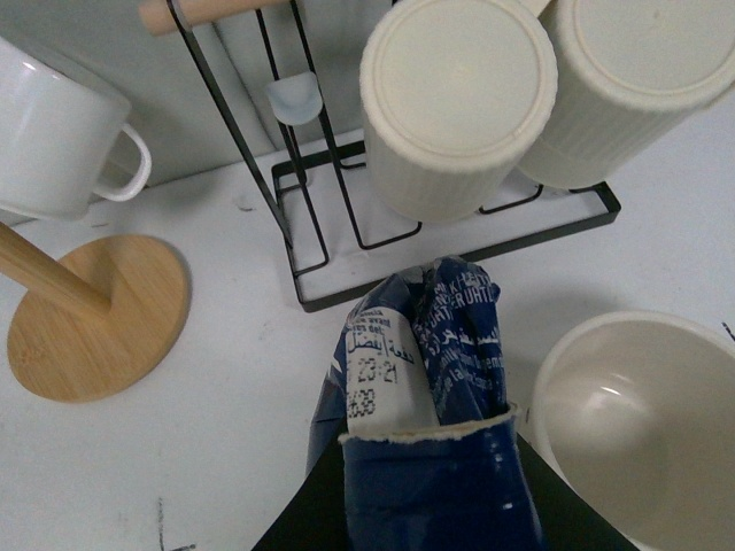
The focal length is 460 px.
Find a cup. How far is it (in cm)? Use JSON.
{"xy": [62, 123], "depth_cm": 20.5}
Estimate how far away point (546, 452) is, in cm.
16.9
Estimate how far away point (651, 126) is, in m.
0.187
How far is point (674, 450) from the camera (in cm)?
22.8
